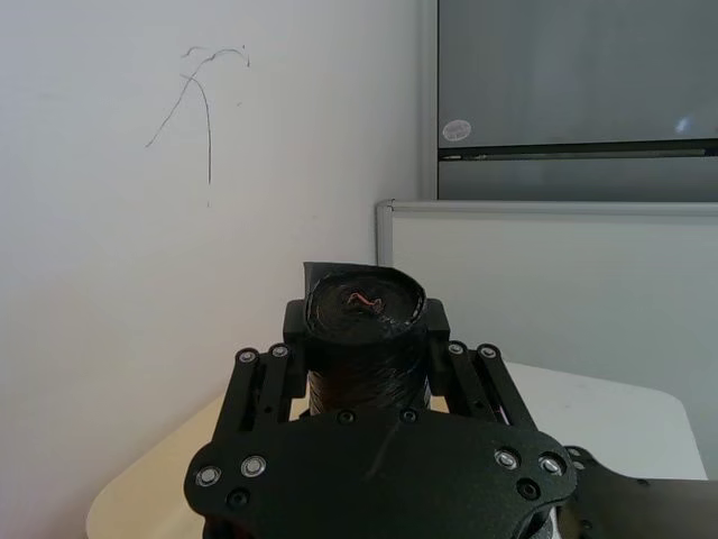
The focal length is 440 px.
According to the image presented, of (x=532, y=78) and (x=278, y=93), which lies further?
(x=532, y=78)

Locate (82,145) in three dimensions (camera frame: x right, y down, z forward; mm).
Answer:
(-201, -84, 315)

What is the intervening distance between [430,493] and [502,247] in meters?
0.797

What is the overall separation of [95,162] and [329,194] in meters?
0.400

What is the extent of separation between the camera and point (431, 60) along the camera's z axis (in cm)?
109.8

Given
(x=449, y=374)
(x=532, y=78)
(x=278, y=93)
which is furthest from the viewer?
(x=532, y=78)

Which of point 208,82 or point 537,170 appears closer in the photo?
point 208,82

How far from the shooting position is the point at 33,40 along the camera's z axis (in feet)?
0.897

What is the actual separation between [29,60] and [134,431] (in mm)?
327

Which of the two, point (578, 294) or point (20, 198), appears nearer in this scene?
point (20, 198)

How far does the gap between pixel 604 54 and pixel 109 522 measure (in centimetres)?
121.0

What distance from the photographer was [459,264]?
0.890 m

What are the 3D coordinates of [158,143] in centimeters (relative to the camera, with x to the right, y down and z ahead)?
(-17.1, -10.1, 37.3)

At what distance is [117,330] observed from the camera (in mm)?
397

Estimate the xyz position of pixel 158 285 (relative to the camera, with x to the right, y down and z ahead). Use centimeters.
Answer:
(-19.2, 2.2, 41.9)

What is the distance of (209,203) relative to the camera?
444 mm

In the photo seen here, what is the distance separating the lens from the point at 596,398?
68.5 cm

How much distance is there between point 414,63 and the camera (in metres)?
0.996

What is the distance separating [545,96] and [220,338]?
3.106 feet

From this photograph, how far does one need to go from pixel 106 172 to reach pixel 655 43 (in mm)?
1119

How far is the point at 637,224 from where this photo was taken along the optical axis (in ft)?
2.492

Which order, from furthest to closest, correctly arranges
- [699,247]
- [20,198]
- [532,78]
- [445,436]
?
[532,78]
[699,247]
[20,198]
[445,436]

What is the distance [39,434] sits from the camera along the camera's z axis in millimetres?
346
